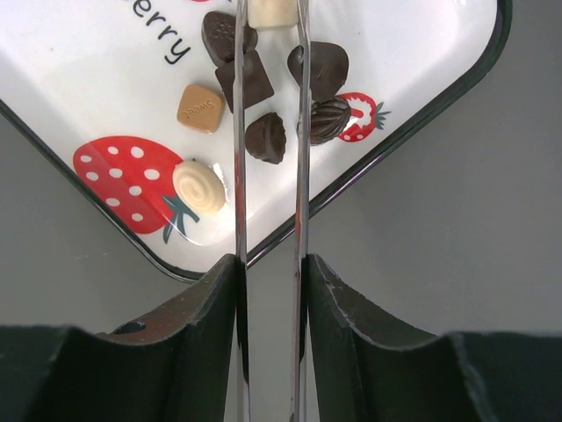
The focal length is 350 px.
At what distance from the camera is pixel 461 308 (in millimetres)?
251

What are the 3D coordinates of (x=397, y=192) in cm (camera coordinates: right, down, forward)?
(7.8, -1.4, 22.9)

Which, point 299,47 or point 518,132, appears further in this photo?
point 518,132

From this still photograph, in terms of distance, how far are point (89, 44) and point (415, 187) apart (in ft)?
0.732

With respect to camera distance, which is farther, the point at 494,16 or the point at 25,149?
the point at 25,149

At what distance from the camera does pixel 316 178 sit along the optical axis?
0.221m

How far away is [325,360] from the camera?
8.9 centimetres

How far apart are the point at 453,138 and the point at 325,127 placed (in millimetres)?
86

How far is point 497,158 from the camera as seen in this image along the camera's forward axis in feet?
0.733

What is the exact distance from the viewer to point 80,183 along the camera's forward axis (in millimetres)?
214

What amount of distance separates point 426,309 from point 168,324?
225 mm

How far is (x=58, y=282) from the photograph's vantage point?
0.807ft

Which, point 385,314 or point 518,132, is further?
point 518,132

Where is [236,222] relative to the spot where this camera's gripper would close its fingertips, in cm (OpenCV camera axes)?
(-2.6, -1.4, 7.9)

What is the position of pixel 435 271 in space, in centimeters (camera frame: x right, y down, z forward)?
(11.0, 4.1, 24.3)

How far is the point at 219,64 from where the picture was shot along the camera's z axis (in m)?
0.205

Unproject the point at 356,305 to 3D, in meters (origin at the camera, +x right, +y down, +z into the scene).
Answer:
(0.020, 0.024, 0.091)

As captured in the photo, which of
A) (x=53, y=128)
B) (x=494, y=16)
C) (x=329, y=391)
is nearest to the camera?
(x=329, y=391)

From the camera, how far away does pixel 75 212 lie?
0.233 meters

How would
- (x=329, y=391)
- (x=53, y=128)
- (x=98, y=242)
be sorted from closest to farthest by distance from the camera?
(x=329, y=391) < (x=53, y=128) < (x=98, y=242)

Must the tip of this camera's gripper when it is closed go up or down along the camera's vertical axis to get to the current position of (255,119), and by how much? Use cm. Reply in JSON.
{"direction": "up", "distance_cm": 7.8}

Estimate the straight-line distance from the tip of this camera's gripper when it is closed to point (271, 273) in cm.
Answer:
9.7

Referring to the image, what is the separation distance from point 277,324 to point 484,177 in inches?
6.92

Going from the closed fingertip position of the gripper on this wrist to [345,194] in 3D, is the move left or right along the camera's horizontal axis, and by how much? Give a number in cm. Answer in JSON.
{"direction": "right", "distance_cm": 4.7}

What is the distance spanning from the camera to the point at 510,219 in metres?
0.234

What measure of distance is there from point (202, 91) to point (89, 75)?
72mm

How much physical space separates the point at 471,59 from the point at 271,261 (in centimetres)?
17.5
